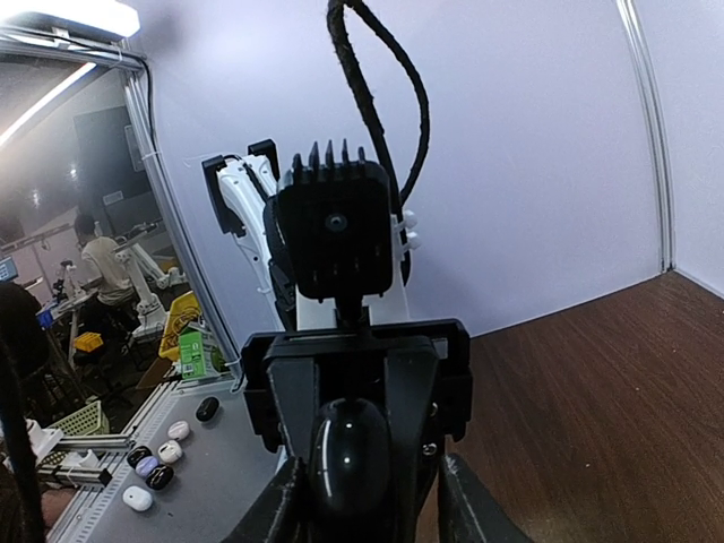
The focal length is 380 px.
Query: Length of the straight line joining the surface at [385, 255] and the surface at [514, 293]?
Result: 0.679 m
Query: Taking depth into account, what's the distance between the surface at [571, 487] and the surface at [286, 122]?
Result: 0.706 m
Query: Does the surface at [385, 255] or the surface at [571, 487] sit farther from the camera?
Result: The surface at [571, 487]
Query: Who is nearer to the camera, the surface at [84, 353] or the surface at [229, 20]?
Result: The surface at [229, 20]
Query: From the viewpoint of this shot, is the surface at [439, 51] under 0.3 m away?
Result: Nope
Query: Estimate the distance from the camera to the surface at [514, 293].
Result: 0.744 m
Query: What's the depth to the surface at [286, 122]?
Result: 0.652 m
